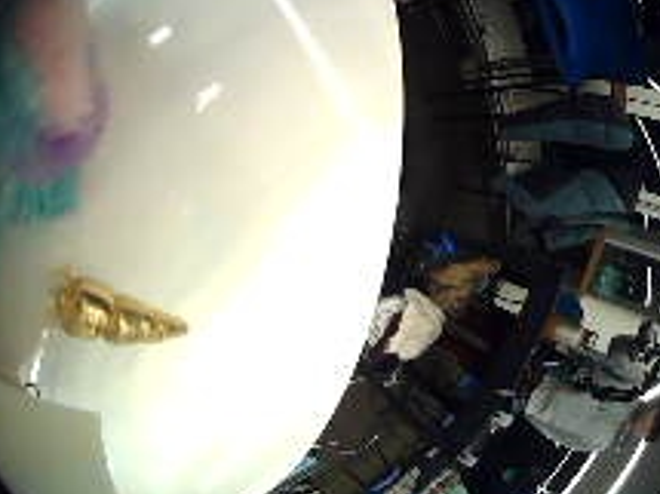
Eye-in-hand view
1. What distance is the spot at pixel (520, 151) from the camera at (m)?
1.682 metres, roughly.
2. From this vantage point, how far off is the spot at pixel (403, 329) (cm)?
I'd say 97.4 centimetres.
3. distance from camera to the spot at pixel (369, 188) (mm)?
Somewhere near 123 millimetres.
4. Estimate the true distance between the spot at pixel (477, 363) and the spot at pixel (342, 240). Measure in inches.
I get 58.1 inches.
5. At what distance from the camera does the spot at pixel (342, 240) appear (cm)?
Maybe 12.4 centimetres.
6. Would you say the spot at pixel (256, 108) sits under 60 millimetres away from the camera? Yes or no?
No.
